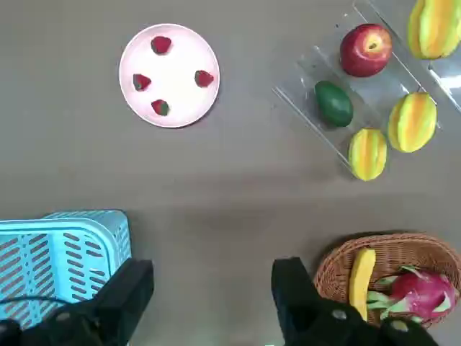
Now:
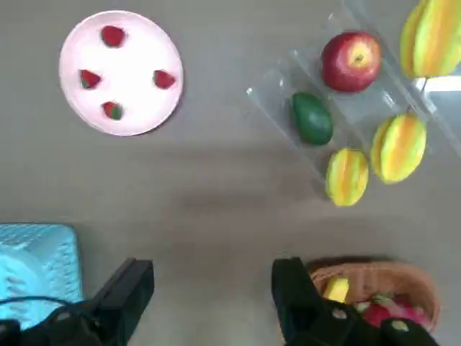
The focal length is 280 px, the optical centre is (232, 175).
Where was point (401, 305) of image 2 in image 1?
[426, 277]
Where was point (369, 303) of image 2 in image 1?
[395, 277]
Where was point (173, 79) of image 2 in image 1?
[212, 78]
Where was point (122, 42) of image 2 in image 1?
[168, 49]
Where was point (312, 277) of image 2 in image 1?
[340, 251]
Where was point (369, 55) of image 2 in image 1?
[382, 42]
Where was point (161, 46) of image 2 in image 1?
[201, 50]
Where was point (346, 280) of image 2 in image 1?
[373, 252]
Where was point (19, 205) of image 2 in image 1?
[83, 193]
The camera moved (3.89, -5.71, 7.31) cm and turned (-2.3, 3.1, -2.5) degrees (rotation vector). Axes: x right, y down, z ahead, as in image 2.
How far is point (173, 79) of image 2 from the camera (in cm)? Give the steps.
Match in image 1: (212, 78)
Lens distortion: small
Corrected for the turn = (212, 78) rotated by (2.3, -3.1, 2.5) degrees = (201, 64)
Parallax in x = 201 − 173 = 28 px
Pixels from centre = 201 − 232 = -31 px
Depth = (focal length × move right − pixels from centre × move ahead) / parallax = (280 × 3.89 − (-31) × 7.31) / 28 = (1089.2 − (-226.61)) / 28 = 1315.81 / 28 = 47.0 cm
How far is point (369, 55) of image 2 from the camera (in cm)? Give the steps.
Match in image 1: (382, 42)
Lens distortion: small
Corrected for the turn = (382, 42) rotated by (2.3, -3.1, 2.5) degrees = (371, 38)
Parallax in y = 38 − 55 = -17 px
Pixels from centre = 38 − 175 = -137 px
Depth = (focal length × move down − pixels from centre × move ahead) / parallax = (280 × (-5.71) − (-137) × 7.31) / (-17) = (-1598.8 − (-1001.47)) / (-17) = -597.33 / (-17) = 35.1 cm
